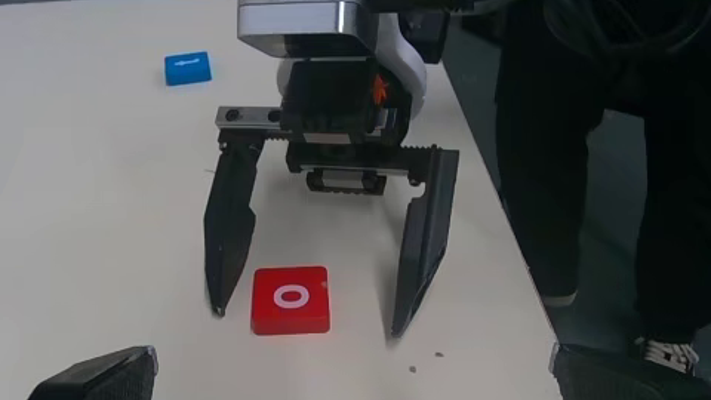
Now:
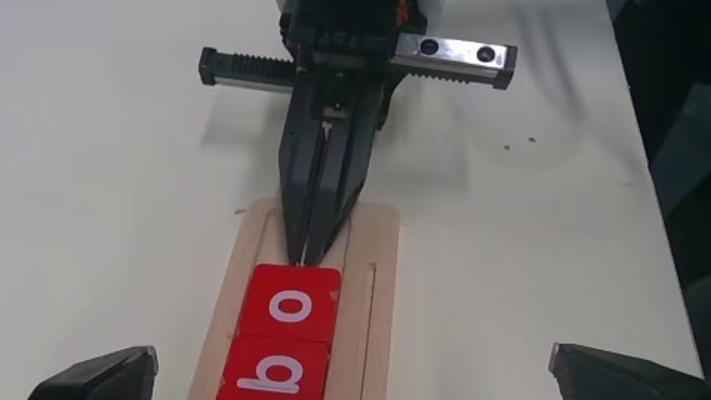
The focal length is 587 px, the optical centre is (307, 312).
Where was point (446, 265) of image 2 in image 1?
out of view
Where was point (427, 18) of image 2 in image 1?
moved
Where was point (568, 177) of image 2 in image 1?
[476, 362]
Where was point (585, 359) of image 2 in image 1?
on the gripper
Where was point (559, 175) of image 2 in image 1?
[466, 362]
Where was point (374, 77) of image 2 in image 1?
moved
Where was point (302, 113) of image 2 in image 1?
moved
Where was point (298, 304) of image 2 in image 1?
moved
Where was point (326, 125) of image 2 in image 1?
moved
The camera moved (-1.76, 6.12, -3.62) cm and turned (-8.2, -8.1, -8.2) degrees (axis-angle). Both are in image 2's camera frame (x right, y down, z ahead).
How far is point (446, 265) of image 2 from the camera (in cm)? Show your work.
Same point in image 1: out of view, so can't triangulate
Estimated depth: about 23.5 cm
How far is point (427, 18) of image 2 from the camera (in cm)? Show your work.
Same point in image 1: it moved, so can't triangulate
Estimated depth: about 24.2 cm
